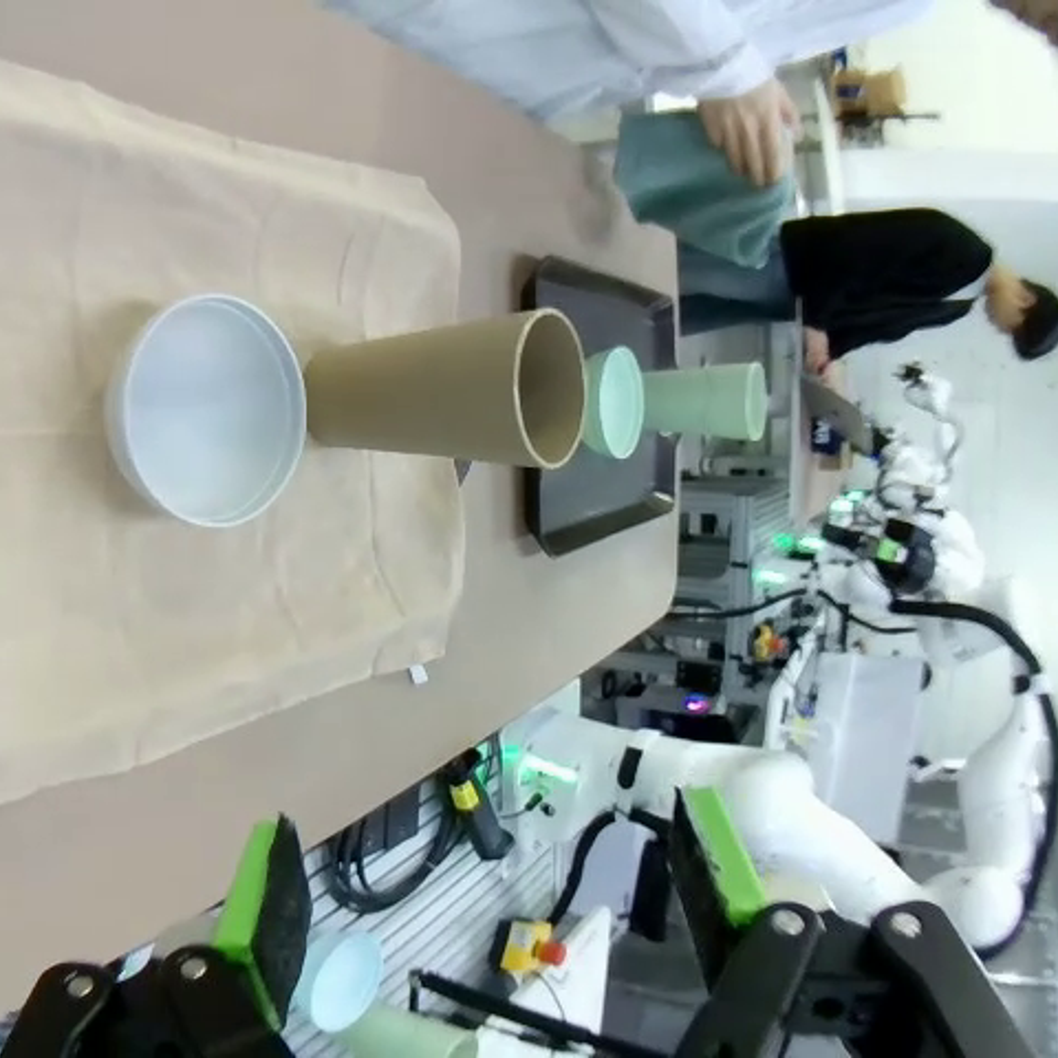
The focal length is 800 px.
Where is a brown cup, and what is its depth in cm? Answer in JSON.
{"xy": [488, 391], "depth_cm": 40.2}
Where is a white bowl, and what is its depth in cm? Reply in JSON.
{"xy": [206, 406], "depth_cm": 42.5}
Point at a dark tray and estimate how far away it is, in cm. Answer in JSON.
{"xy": [596, 497], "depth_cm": 92.0}
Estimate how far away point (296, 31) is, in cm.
48.6
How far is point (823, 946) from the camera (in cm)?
9.0
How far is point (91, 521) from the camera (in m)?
0.388
